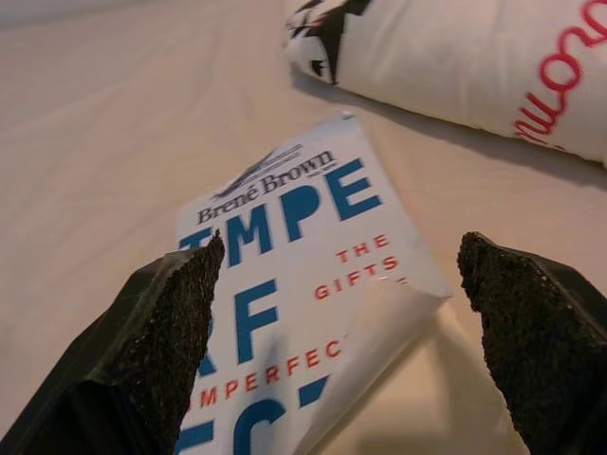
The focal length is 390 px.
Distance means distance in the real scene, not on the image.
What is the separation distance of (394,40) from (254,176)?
12.5 cm

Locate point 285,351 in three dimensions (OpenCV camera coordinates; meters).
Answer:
(-0.008, 0.054, 0.166)

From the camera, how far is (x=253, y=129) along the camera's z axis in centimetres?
31.5

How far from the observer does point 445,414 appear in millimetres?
137

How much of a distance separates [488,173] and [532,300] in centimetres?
16.2

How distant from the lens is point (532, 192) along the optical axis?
20.2 cm

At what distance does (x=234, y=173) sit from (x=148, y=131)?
5.50 inches

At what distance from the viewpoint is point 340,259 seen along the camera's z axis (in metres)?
0.192

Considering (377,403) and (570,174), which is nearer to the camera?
(377,403)

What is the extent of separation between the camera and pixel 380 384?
0.489ft

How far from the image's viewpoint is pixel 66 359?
62 mm

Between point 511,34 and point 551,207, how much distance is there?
0.297 ft

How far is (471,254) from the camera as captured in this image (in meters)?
0.103

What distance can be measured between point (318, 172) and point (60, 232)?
194 mm

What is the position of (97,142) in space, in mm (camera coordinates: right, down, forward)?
(-197, -79, 369)

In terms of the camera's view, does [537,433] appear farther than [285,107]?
No

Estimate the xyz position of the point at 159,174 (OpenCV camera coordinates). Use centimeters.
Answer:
(-11.2, -4.0, 30.2)

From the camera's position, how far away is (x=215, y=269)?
10.7 centimetres

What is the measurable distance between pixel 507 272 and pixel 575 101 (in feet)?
0.489

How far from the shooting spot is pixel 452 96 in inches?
9.22

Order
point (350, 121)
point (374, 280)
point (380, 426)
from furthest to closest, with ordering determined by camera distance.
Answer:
point (350, 121), point (374, 280), point (380, 426)

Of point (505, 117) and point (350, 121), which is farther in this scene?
point (350, 121)

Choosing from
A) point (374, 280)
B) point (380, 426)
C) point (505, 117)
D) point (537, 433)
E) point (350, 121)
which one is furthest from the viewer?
point (350, 121)
